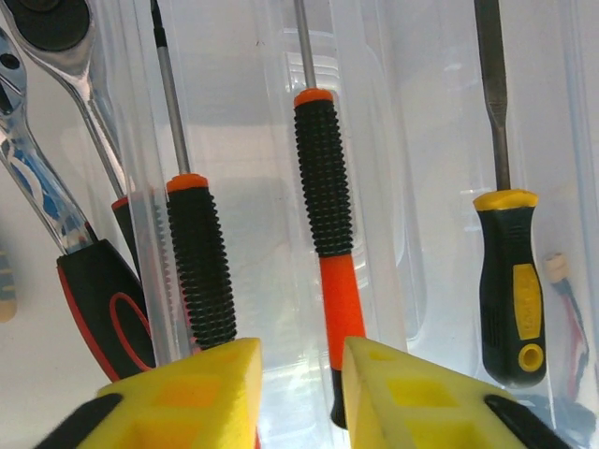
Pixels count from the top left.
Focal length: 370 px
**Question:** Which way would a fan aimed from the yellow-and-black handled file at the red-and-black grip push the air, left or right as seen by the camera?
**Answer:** left

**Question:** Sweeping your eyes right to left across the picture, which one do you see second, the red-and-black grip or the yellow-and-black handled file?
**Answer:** the red-and-black grip

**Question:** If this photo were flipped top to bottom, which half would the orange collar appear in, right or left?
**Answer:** left

